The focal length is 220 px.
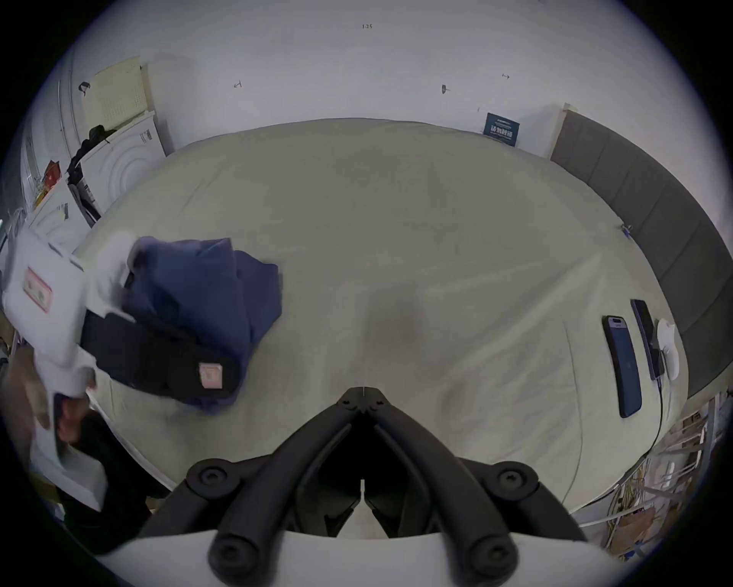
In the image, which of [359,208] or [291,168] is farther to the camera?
[291,168]

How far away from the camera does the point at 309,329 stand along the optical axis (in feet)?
0.590

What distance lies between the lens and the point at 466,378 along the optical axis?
0.156 meters

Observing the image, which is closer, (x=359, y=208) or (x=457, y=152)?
(x=359, y=208)

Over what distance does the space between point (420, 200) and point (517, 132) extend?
38.57 inches

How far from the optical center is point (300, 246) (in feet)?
0.775

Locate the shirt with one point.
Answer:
[197,285]

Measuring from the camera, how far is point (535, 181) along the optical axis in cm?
39.7

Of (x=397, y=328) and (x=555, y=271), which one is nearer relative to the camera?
(x=397, y=328)

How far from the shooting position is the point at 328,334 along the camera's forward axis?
17.8 centimetres

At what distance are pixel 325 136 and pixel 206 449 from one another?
0.712m

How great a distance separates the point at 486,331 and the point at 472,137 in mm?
816

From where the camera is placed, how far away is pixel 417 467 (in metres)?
0.047

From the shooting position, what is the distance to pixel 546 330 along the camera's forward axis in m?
0.177

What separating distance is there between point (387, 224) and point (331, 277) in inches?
4.12

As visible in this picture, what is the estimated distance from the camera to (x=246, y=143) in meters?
0.560

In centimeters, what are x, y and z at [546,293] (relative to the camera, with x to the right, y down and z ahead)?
(21.7, 0.0, 20.3)

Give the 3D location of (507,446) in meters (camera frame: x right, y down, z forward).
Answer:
(0.113, 0.122, 0.122)
